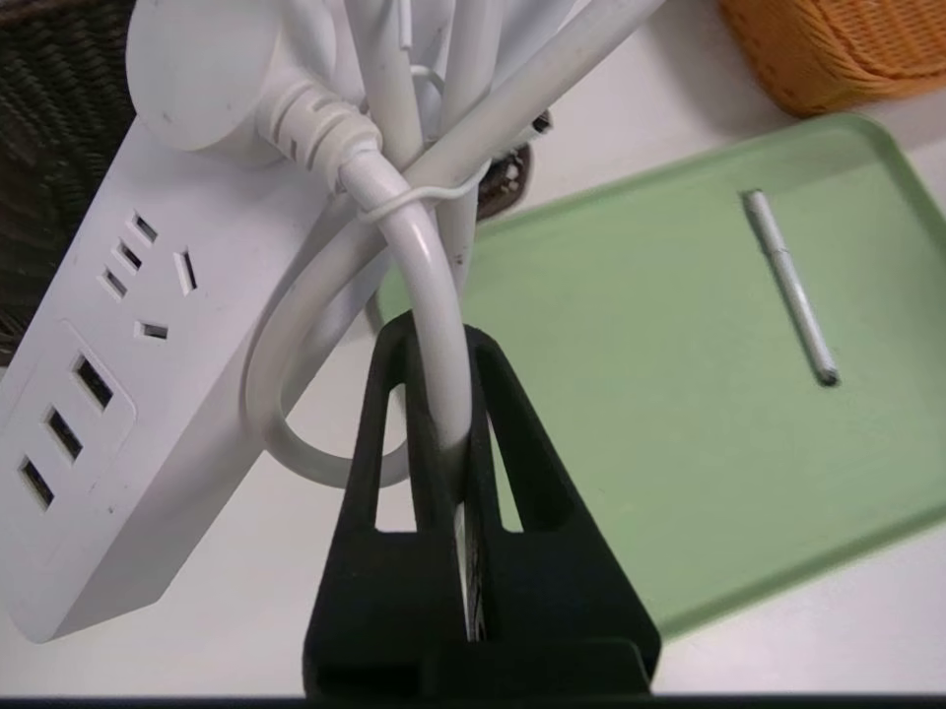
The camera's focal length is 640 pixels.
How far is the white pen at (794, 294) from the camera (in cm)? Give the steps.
True size ≈ 13.7 cm
Edge pixels: (750, 191), (833, 385)
Apparent size = √((833 − 750)² + (385 − 191)²) = 211 px
Distance = focal length × true size ÷ apparent size = 640 × 13.7 ÷ 211 = 41.6 cm
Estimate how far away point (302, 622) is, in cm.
35.4
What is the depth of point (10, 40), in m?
0.340
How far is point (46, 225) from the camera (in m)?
0.388
